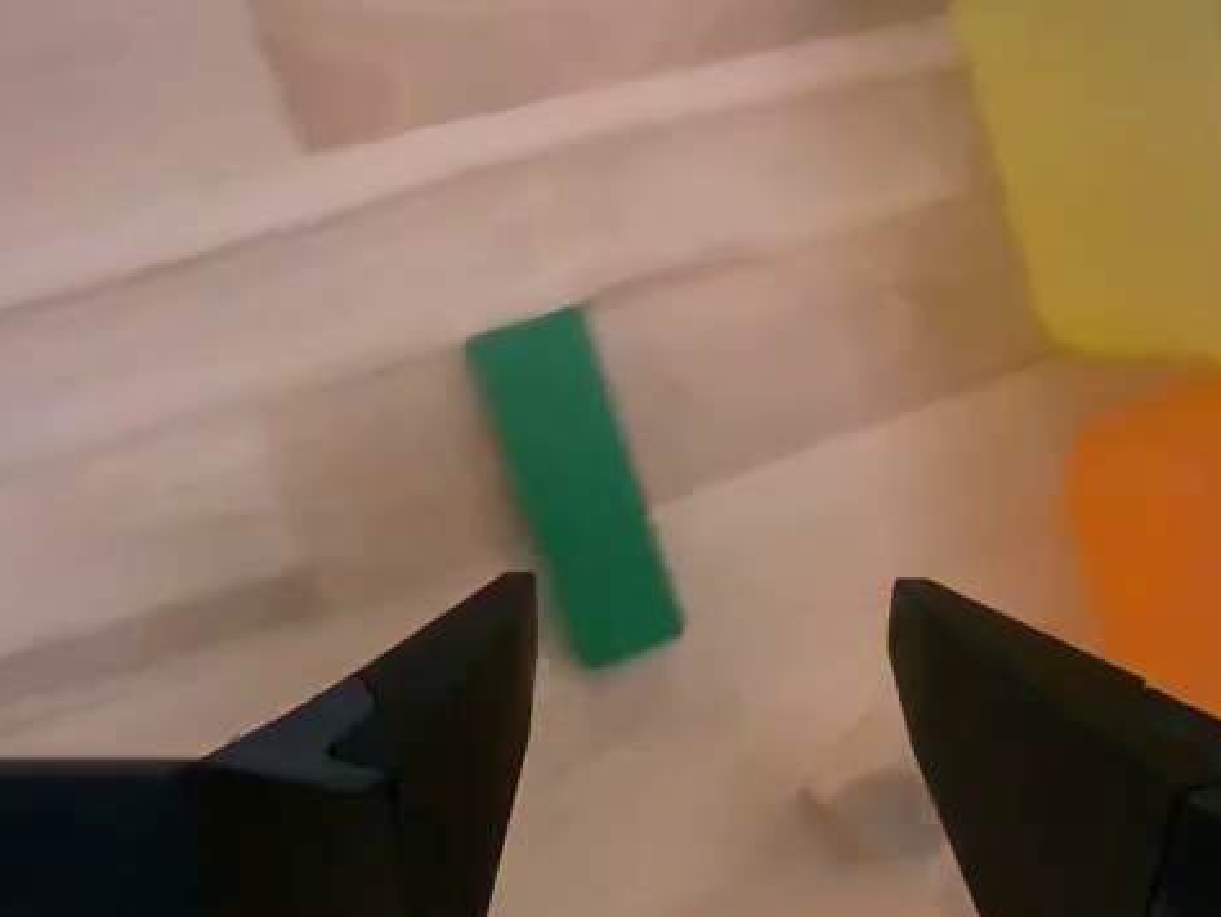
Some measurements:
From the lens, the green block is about 18 cm away.
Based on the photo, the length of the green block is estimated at 8 cm.
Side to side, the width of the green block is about 3 cm.
